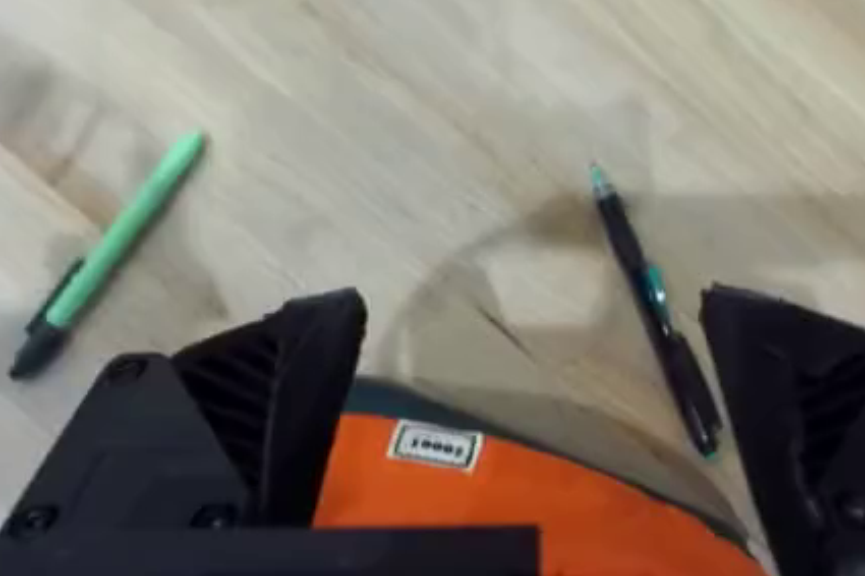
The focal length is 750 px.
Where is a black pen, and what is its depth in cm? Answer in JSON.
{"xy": [684, 377], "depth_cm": 34.5}
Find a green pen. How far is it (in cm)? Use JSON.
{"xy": [92, 271], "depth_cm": 35.1}
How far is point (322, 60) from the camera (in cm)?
35.5
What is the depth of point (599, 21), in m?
0.350
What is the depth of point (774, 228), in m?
0.349
